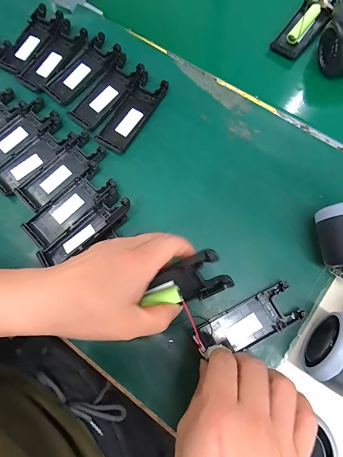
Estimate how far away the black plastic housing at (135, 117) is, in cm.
33.5
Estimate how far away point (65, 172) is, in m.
0.32
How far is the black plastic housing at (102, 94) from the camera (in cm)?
34.2
